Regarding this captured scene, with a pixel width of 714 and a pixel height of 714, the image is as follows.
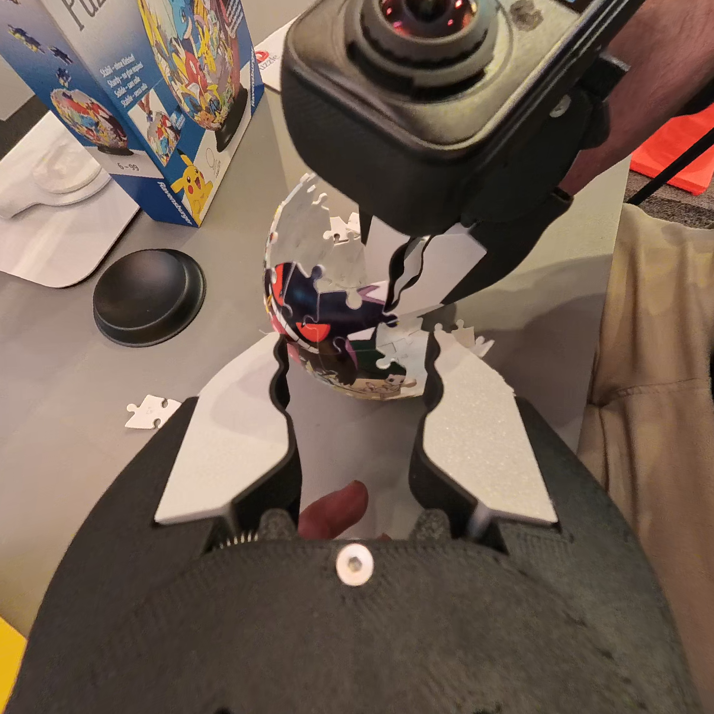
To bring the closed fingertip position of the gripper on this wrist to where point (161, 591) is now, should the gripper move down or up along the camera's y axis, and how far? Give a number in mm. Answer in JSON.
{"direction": "down", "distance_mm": 46}

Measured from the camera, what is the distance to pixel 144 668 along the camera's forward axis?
0.039 metres

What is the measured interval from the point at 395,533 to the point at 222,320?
0.651ft

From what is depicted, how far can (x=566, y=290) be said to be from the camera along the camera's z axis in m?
0.238

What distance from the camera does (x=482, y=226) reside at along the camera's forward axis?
5.17 inches

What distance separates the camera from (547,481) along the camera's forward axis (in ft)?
0.216

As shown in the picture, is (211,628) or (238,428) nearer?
(211,628)

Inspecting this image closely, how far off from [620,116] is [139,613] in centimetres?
19.5

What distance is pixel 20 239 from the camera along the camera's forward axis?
0.268 m

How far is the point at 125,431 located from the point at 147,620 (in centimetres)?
21.7

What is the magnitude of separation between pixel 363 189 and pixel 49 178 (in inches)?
15.18

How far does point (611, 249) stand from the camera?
249 mm

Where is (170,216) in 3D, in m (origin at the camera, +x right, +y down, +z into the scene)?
(-0.164, -0.123, 0.264)

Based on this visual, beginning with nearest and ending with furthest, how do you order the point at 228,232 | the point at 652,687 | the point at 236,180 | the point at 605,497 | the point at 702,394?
the point at 652,687 < the point at 605,497 < the point at 702,394 < the point at 228,232 < the point at 236,180

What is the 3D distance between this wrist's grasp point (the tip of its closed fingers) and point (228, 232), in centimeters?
19.8

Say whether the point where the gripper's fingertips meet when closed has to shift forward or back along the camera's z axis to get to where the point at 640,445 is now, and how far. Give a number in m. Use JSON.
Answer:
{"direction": "forward", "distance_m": 0.072}

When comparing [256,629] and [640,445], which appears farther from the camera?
[640,445]

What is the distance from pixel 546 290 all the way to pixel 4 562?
0.418 meters

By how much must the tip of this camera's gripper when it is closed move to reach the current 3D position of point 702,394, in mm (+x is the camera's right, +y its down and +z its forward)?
(233, 35, 60)

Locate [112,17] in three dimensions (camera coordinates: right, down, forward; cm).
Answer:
(-13.7, -19.0, 16.8)

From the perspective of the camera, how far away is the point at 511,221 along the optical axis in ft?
0.406

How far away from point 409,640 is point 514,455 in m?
0.046

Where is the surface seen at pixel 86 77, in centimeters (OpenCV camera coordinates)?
(-14.8, -15.3, 16.4)

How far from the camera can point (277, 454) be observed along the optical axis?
0.236 ft

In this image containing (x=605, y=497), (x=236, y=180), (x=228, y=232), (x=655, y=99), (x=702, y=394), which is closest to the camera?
(x=605, y=497)

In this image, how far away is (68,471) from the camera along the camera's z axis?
205mm

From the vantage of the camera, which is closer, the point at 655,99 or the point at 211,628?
the point at 211,628
